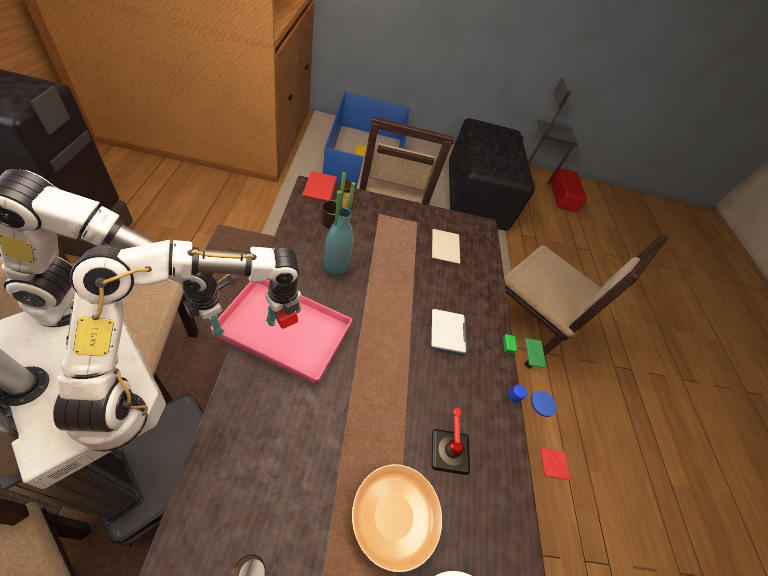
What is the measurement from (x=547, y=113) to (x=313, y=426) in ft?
11.941

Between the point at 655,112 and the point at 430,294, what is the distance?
338.3 centimetres

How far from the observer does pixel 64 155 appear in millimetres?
1840

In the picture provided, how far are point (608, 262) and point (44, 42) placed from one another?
4.402 m

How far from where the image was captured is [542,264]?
2.330 m

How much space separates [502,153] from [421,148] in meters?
0.932

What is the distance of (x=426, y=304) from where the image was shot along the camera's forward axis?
1610 mm

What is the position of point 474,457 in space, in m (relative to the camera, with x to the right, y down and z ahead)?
(0.305, 0.570, 1.259)

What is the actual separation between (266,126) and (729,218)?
15.893 feet

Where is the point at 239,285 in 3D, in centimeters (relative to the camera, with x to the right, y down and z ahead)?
(-90.3, -1.6, 233.9)

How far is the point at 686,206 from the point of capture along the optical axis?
414.6 centimetres

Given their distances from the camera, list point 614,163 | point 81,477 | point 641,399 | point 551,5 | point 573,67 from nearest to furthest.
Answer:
1. point 81,477
2. point 641,399
3. point 551,5
4. point 573,67
5. point 614,163

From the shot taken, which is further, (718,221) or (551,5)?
(718,221)

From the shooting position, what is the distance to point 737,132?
354.4 centimetres

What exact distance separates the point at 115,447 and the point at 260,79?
7.681ft

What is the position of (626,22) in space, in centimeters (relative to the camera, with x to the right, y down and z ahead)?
(192.4, -210.6, 296.7)

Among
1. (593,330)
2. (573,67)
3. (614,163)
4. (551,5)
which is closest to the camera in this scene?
(593,330)

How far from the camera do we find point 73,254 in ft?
7.352

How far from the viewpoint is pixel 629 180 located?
4041 mm

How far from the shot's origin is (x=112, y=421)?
721 mm

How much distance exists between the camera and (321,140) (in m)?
3.467

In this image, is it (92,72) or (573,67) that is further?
(573,67)

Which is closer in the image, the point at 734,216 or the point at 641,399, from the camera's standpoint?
the point at 641,399
